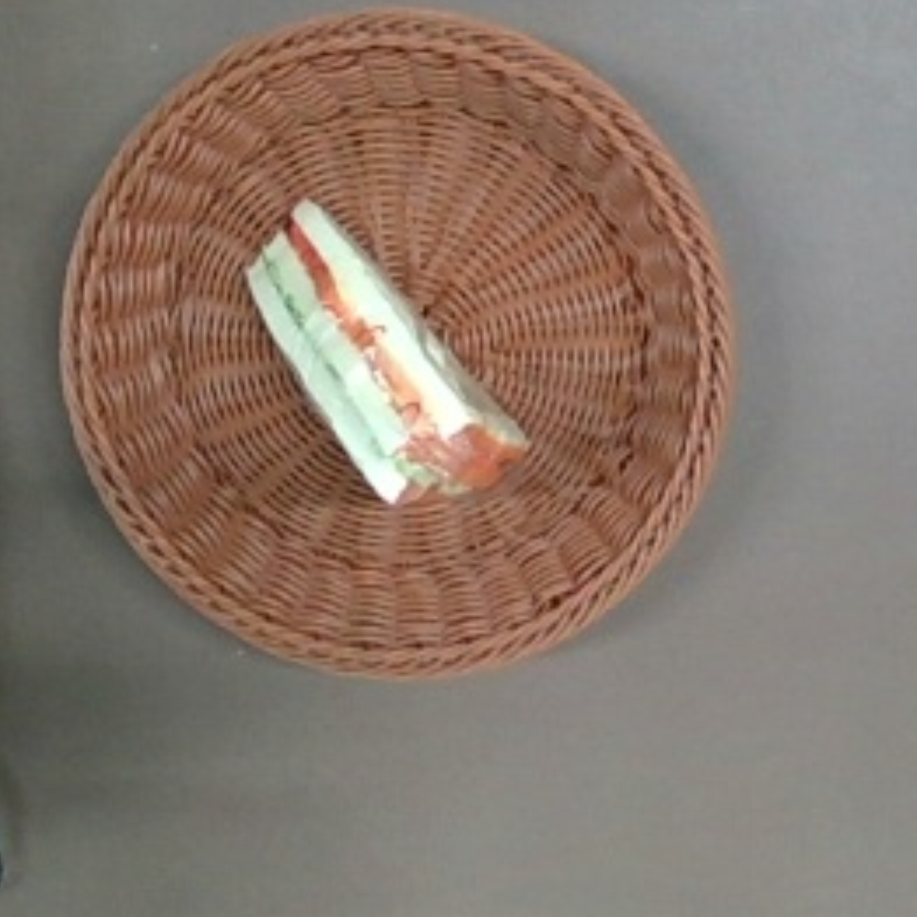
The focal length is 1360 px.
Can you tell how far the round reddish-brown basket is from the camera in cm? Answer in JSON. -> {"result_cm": 62.4}
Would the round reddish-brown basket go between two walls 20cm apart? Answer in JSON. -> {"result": false}
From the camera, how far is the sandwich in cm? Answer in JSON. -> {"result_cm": 54.9}
